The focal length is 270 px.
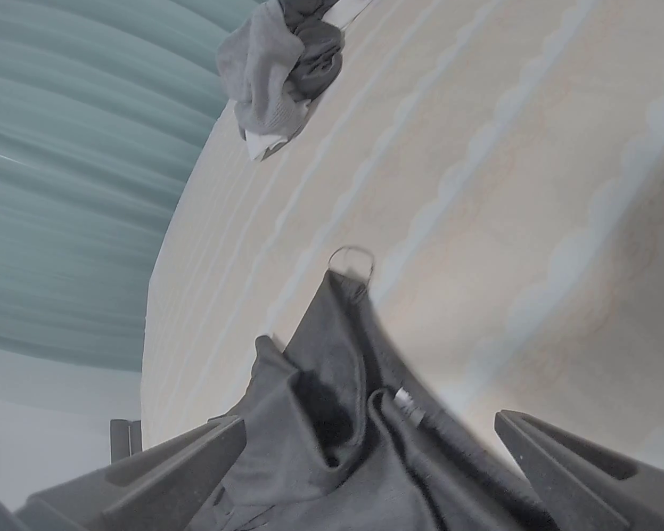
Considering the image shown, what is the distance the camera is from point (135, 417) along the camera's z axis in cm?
184.0

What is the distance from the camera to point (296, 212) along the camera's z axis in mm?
265

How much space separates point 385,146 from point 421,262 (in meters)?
0.099

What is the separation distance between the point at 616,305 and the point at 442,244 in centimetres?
8.7

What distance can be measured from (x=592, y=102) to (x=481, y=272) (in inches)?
4.16

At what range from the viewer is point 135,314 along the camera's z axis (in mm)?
1795

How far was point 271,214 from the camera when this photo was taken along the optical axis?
1.012ft

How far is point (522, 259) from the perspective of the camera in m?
0.104

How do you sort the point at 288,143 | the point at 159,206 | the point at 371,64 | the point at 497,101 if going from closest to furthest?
1. the point at 497,101
2. the point at 371,64
3. the point at 288,143
4. the point at 159,206

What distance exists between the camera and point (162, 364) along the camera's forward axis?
0.635 m

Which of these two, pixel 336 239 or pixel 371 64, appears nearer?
pixel 336 239

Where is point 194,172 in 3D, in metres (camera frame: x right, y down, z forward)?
(-0.560, -0.378, 1.048)

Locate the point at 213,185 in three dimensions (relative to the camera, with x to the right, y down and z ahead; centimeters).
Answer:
(-28.3, -18.9, 62.6)

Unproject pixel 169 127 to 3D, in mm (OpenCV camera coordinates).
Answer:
(-830, -699, 1228)

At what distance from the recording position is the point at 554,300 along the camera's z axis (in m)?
0.089

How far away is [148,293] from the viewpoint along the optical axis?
1293 mm

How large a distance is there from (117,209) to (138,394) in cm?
161.9

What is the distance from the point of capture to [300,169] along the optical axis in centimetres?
28.4

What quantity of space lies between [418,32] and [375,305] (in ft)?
0.818

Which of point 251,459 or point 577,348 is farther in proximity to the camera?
point 251,459

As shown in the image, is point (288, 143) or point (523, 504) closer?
point (523, 504)

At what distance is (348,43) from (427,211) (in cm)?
30.7

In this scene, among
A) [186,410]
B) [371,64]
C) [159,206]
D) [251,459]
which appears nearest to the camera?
[251,459]
